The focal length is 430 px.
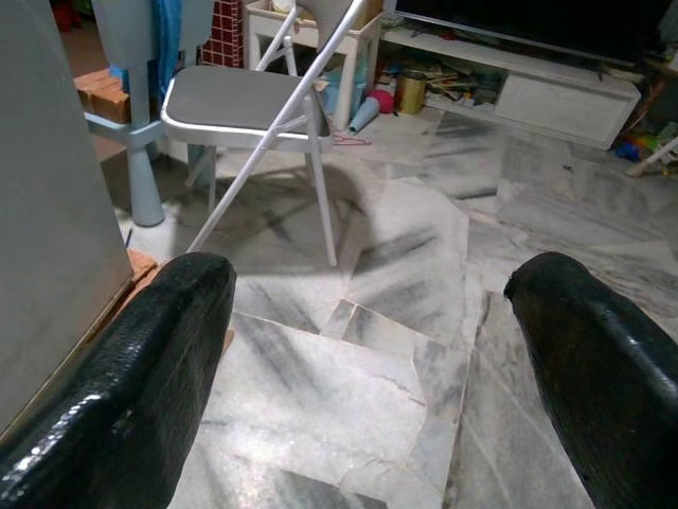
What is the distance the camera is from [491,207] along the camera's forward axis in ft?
4.874

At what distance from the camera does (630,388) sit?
0.063 metres

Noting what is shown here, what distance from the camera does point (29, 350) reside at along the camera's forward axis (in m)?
0.597

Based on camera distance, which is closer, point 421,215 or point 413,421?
point 413,421

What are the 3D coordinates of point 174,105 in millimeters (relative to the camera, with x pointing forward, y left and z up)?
(950, 368, 320)

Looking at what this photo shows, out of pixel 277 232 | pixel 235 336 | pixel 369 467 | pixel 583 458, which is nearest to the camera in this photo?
pixel 583 458

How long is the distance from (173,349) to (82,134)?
691 millimetres

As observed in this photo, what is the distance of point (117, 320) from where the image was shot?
0.068m

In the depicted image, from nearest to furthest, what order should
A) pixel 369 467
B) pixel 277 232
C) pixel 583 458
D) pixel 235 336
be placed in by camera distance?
pixel 583 458 < pixel 369 467 < pixel 235 336 < pixel 277 232

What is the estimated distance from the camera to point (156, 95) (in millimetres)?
1094

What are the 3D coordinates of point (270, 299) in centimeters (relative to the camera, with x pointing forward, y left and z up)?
(107.2, 17.2, -12.4)

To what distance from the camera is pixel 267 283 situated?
1109 millimetres

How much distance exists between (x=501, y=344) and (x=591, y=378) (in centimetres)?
105.9

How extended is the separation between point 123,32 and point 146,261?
496 millimetres

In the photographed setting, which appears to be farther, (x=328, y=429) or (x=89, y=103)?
(x=89, y=103)

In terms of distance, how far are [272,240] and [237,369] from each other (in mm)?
422

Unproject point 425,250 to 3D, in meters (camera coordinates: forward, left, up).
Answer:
(1.277, -0.254, -0.003)

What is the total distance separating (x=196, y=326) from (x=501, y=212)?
1518mm

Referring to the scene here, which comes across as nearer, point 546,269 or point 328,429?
point 546,269

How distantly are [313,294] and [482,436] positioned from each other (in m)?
0.501

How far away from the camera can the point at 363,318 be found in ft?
3.477

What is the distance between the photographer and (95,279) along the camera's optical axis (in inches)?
27.84

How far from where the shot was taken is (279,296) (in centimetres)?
108.1
